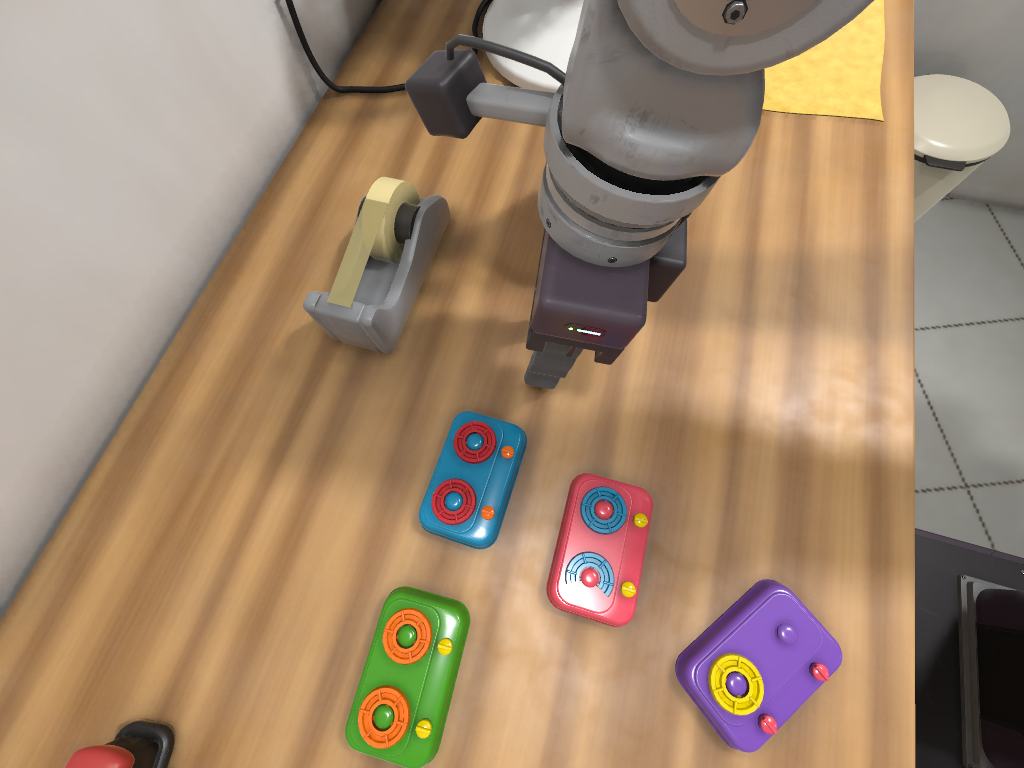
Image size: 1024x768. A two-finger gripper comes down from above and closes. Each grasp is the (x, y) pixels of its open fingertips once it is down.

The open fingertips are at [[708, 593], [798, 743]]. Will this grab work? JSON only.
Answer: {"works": true}

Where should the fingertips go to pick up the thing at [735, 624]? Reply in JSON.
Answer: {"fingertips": [[709, 604], [805, 721]]}

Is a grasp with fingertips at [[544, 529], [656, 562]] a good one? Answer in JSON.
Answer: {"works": true}

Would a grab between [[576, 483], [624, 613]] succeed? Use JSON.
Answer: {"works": false, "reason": "too_narrow"}

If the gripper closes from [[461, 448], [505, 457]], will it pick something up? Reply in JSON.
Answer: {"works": false, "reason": "too_narrow"}

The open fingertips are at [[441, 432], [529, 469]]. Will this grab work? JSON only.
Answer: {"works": true}

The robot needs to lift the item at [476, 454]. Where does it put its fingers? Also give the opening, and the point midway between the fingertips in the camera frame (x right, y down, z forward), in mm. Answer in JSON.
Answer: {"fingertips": [[425, 461], [526, 494]], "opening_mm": 79, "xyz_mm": [-27, 69, 331]}

